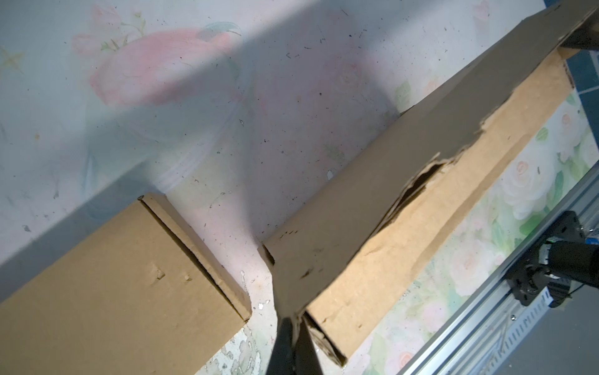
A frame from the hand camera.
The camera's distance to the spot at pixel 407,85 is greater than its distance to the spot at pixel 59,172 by 10.1cm.
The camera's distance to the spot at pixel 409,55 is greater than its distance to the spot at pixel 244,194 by 5.6cm.
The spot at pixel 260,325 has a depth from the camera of 28.1cm.
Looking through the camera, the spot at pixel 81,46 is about 23.3cm away.
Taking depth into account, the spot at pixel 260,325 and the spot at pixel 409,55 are 43.6cm apart.
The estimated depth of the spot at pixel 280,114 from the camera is 28.5cm.
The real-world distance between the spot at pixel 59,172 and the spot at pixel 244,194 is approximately 19.9cm.
